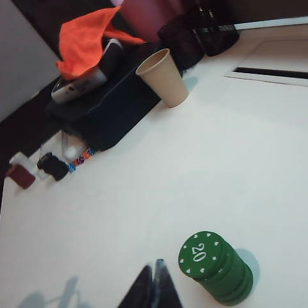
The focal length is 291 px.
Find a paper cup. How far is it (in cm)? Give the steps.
Pixel: (164, 77)
Edge pixels: (148, 57), (187, 97)
Size in pixels = √((187 - 148)² + (97 - 57)²) = 56 px
Physical size ≈ 10.8 cm
Depth = focal length · physical size / size in pixels = 291 · 10.8 / 56 = 56.1 cm
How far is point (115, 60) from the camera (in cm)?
63.0
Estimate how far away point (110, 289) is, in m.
0.33
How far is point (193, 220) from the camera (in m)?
0.33
